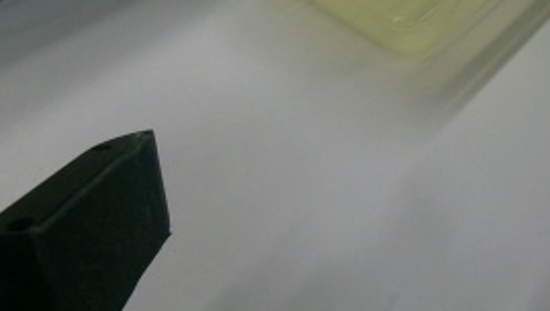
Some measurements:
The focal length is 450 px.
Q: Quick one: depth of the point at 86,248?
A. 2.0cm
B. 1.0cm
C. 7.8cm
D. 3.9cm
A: C.
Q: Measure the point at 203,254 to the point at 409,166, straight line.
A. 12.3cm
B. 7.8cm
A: B.
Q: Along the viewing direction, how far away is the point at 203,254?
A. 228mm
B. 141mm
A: B.
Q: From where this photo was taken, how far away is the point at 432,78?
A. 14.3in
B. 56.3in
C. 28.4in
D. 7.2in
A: D.
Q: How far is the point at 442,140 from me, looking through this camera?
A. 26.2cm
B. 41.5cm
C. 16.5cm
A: C.
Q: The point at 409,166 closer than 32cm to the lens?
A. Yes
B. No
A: A.
